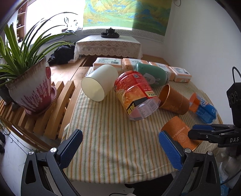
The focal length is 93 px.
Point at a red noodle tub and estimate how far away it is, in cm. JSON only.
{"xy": [135, 93], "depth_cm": 17.9}
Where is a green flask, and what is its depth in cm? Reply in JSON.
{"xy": [152, 75], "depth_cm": 27.0}
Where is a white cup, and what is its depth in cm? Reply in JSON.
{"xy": [99, 83], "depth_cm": 20.2}
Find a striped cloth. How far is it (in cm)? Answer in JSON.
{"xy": [113, 128], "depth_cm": 20.3}
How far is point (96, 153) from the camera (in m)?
0.160
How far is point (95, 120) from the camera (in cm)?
21.2
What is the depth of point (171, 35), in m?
1.179
